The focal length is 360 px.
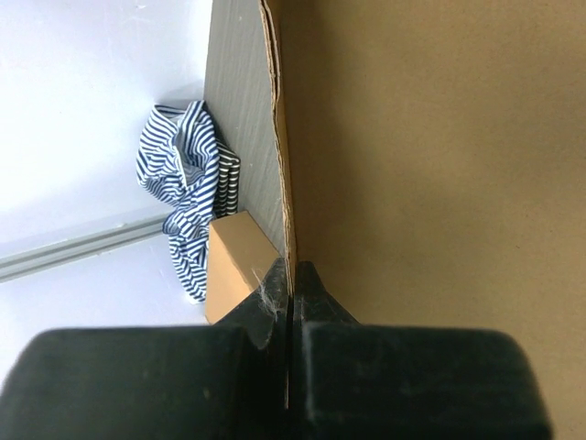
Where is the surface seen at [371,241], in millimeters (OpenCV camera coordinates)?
(34, 9, 158)

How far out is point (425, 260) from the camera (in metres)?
0.156

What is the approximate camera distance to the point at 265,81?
0.400m

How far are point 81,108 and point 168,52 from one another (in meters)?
0.143

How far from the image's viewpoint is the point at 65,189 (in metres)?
0.579

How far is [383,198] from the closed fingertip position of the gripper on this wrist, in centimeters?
5.0

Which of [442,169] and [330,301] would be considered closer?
[330,301]

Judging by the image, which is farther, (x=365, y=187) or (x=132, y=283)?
(x=132, y=283)

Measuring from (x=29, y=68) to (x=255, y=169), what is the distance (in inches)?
11.39

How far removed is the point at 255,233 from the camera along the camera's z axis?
1.661ft

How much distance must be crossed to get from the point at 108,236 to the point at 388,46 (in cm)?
69.6

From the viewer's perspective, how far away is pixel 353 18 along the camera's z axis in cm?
14.9

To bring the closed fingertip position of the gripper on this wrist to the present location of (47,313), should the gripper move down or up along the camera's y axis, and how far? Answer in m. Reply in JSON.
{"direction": "down", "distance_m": 0.141}

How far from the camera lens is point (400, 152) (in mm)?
152

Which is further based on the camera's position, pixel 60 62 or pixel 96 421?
pixel 60 62

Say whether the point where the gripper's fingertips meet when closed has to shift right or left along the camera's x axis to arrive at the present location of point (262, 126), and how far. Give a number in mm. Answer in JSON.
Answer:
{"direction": "left", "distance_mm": 36}

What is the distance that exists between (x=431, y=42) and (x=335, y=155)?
0.058 metres

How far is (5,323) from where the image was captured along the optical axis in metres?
0.582

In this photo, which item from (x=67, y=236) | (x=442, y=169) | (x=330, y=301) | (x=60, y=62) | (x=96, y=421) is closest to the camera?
(x=96, y=421)

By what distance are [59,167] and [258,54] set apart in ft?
1.201

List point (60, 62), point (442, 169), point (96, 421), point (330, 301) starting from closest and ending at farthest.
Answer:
point (96, 421), point (330, 301), point (442, 169), point (60, 62)

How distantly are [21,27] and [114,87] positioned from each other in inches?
4.66

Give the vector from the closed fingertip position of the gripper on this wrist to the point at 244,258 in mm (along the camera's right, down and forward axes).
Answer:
(-63, 31, 323)

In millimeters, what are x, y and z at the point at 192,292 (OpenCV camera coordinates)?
(-192, 135, 680)

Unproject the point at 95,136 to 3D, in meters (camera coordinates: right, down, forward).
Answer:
(-0.297, -0.128, 0.534)

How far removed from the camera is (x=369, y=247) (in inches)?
6.22

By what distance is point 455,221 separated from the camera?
152mm
